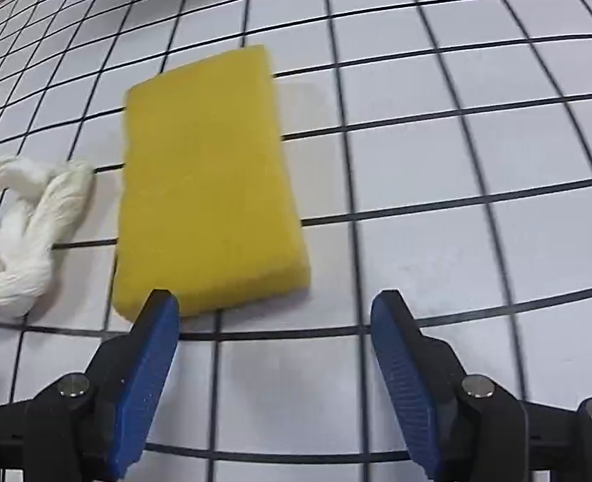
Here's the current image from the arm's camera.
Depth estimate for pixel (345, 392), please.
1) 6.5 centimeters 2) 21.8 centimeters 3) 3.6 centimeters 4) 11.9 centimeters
4
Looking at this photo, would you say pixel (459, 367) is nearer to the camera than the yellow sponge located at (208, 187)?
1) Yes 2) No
1
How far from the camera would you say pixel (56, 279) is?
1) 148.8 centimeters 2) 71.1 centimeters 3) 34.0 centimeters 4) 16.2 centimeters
4
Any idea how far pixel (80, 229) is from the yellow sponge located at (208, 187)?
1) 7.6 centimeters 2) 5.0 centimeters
1
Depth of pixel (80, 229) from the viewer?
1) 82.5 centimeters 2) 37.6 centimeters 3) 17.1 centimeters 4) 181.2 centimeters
3
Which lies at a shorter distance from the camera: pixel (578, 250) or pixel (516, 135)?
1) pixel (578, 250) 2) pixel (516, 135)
1
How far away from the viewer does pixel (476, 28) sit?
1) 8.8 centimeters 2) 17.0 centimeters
2
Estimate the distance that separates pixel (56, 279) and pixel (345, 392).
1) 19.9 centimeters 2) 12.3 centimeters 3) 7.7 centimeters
2
